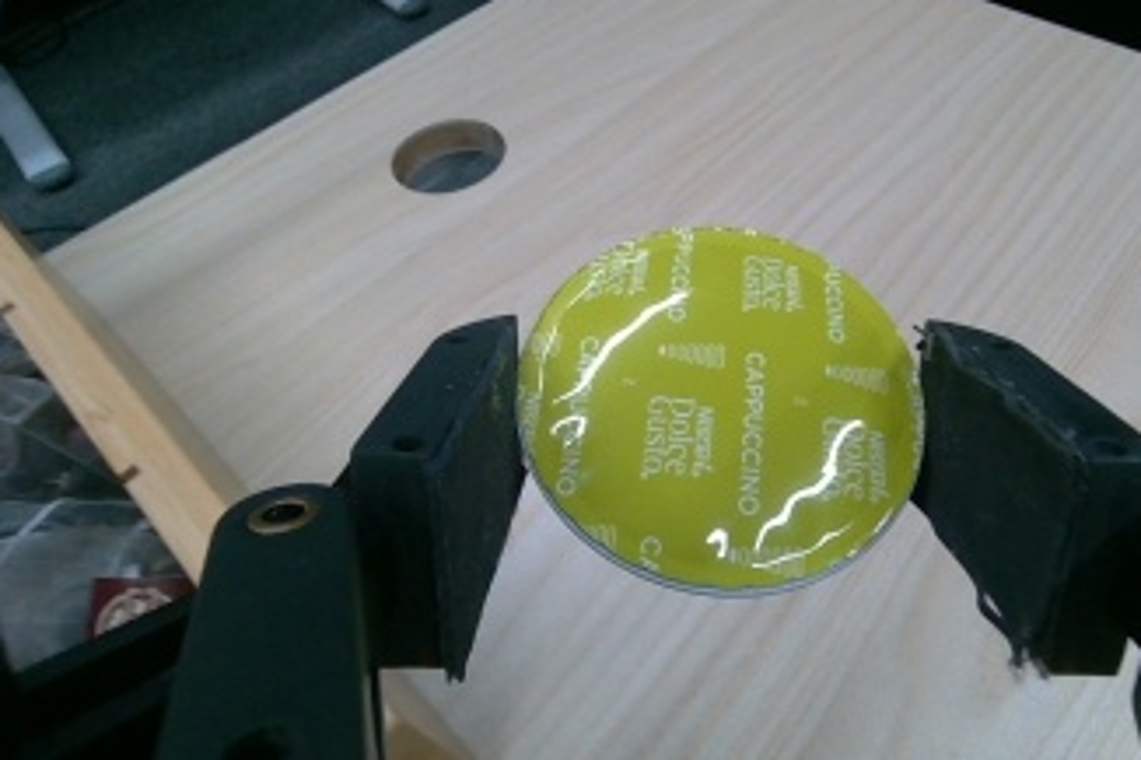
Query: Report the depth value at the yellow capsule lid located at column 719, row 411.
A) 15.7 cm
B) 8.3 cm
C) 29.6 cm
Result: B
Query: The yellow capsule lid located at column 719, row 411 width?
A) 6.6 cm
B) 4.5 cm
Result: B
